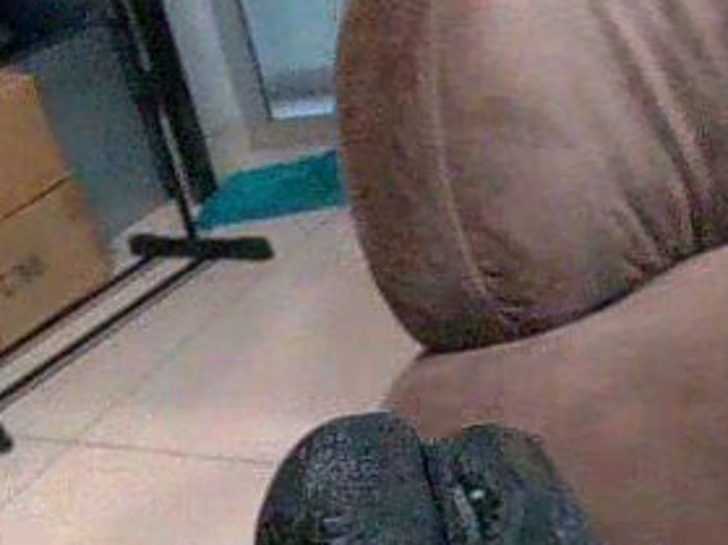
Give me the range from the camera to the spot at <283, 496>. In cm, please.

8.4 cm.

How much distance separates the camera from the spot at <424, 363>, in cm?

73.3 cm.

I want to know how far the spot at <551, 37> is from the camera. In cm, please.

70.4 cm.

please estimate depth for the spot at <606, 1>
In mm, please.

727 mm.

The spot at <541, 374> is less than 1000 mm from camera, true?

Yep.

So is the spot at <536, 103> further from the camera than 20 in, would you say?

Yep.

